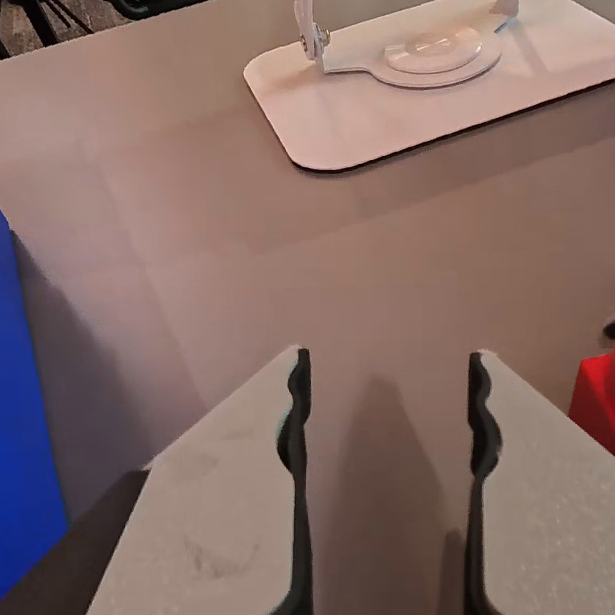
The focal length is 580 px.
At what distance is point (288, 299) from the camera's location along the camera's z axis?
266mm

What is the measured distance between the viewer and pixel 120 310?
286 mm

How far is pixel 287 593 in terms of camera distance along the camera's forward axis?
0.225 feet

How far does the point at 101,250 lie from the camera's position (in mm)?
324

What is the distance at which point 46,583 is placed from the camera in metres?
0.075

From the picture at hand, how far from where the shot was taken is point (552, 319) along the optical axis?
0.222m

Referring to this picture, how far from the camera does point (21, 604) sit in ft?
0.237

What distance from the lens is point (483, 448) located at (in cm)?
10.0
